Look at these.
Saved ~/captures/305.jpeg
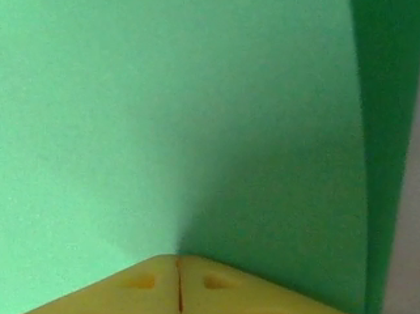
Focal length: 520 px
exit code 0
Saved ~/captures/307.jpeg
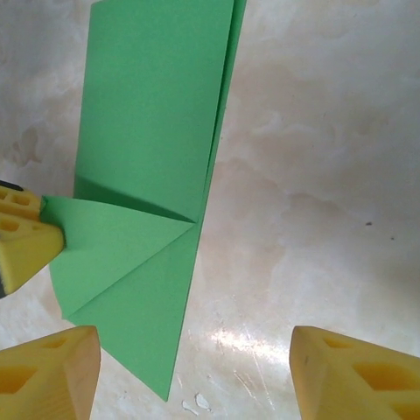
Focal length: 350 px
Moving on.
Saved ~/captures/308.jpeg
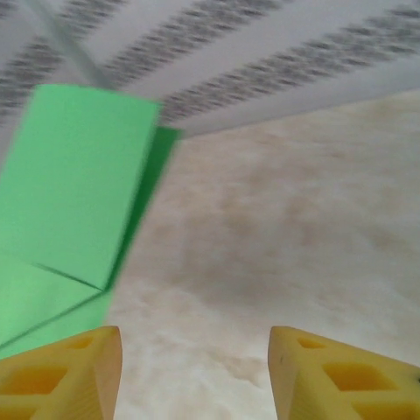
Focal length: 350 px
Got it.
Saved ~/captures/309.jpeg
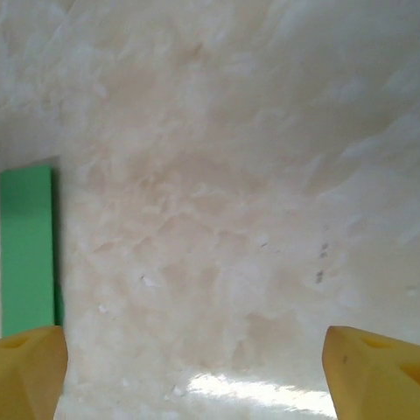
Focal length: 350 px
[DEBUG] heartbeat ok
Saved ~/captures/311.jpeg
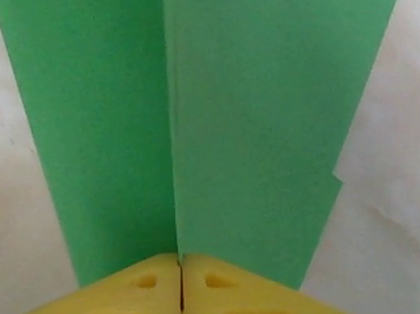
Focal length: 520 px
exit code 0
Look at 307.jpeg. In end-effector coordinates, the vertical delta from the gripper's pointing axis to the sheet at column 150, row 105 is 4.7 centimetres up.
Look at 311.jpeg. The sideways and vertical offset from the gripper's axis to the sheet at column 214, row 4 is 1.0 centimetres right and 3.4 centimetres up.
